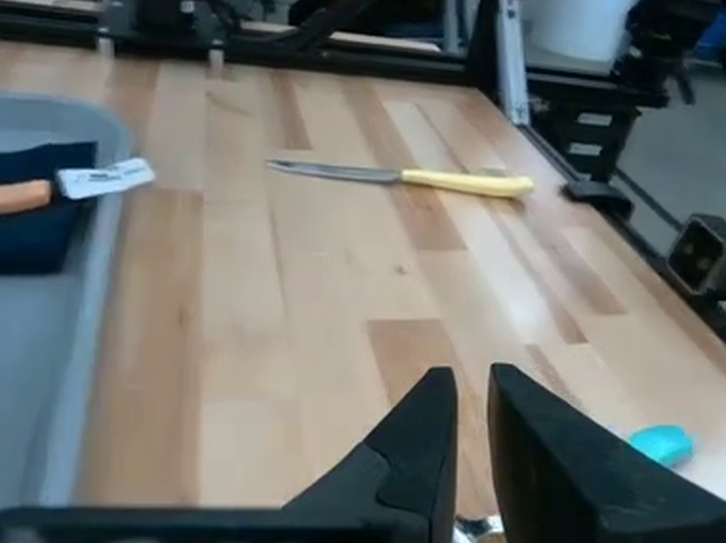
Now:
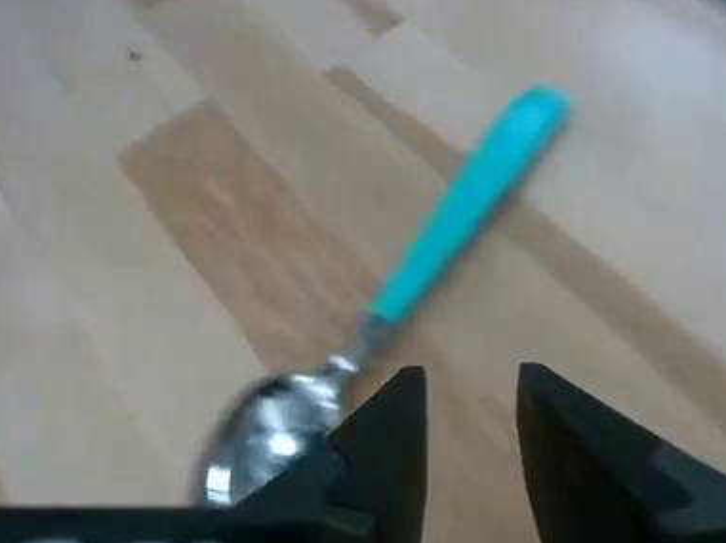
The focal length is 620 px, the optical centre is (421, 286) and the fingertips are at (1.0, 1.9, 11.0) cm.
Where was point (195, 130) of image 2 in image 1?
[425, 333]
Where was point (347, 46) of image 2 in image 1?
[544, 337]
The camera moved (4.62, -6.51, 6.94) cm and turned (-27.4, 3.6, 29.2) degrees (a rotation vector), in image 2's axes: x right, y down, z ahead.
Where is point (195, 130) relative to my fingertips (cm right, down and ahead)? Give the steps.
In image 1: (425, 333)
Lens distortion: small
Without the rotation = (425, 333) rotated by (27.4, -3.6, -29.2) degrees = (330, 38)
Parallax in x = 330 − 195 = 135 px
Pixels from centre = 330 − 421 = -91 px
Depth = (focal length × move right − pixels from centre × move ahead) / parallax = (620 × 4.62 − (-91) × 6.94) / 135 = (2864.4 − (-631.54)) / 135 = 3495.94 / 135 = 25.9 cm
Right of the camera = (x − centre x) × depth / focal length = (195 − 421) × 25.9 / 620 = -9.4 cm
Down from the camera = (y − centre y) × depth / focal length = (130 − 286) × 25.9 / 620 = -6.5 cm
From the fingertips = (right, down, depth) − fingertips = (-9.4, -6.5, 25.9) − (1.0, 1.9, 11.0) = (-10.4, -8.4, 14.9) cm
Is that point where the fingertips would close? no
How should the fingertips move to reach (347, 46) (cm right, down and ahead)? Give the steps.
In image 1: (544, 337)
Lens distortion: small
Without the rotation = (544, 337) rotated by (27.4, -3.6, -29.2) degrees = (445, -24)
Parallax in x = 445 − 347 = 98 px
Pixels from centre = 445 − 421 = 24 px
Depth = (focal length × move right − pixels from centre × move ahead) / parallax = (620 × 4.62 − 24 × 6.94) / 98 = (2864.4 − 166.56) / 98 = 2697.84 / 98 = 27.5 cm
Right of the camera = (x − centre x) × depth / focal length = (347 − 421) × 27.5 / 620 = -3.3 cm
Down from the camera = (y − centre y) × depth / focal length = (46 − 286) × 27.5 / 620 = -10.6 cm
From the fingertips = (right, down, depth) − fingertips = (-3.3, -10.6, 27.5) − (1.0, 1.9, 11.0) = (-4.3, -12.5, 16.5) cm
Is that point where the fingertips would close? no
